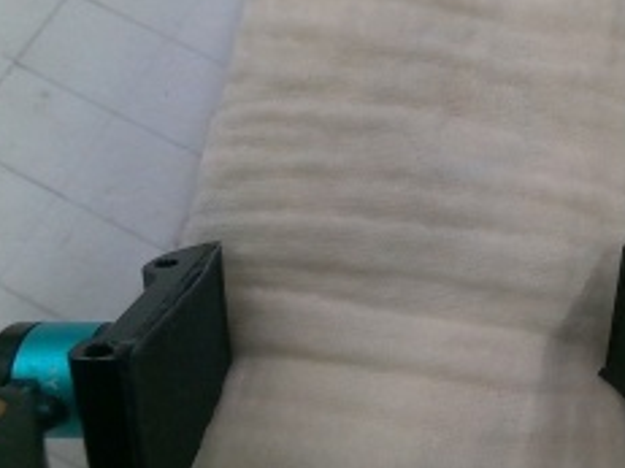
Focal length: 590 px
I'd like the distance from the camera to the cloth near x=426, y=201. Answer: About 3.7 inches.
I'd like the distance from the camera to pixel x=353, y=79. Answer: About 4.0 inches.
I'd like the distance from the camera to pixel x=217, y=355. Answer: About 3.4 inches.
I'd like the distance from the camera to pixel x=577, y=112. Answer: About 4.0 inches.
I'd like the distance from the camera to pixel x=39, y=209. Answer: About 4.6 inches.
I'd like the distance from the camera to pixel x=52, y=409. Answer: About 2.9 inches.
